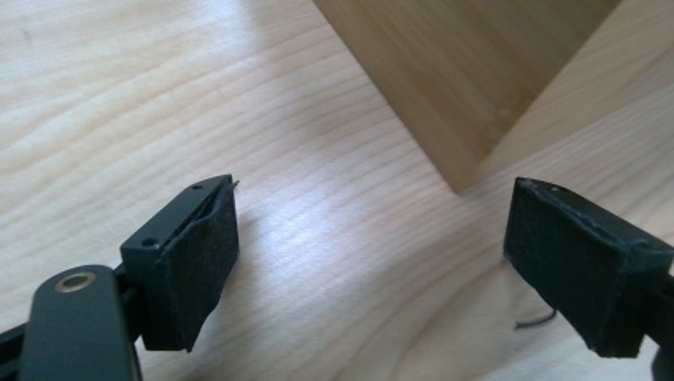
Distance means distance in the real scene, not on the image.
Compute the norm of the vector from the point at (547, 89) to the point at (604, 43). Reply in plain English. -> Just about 1.1cm.
What's the range from the camera to the point at (547, 89)? Reply in plain English. -> Estimated at 6.8cm.
the depth at the point at (569, 230)? Reply in plain English. -> The depth is 6.9cm.
Camera-to-point at (286, 243) range? Reply in plain English. -> Maybe 10.4cm.
How do the point at (534, 173) and the point at (598, 232) compare, which is closer to the camera? Reply in plain English. -> The point at (598, 232) is the nearer one.
Tell me which of the point at (336, 91) and the point at (604, 43) sits nearer to the lens. Reply in plain English. -> The point at (604, 43), I think.
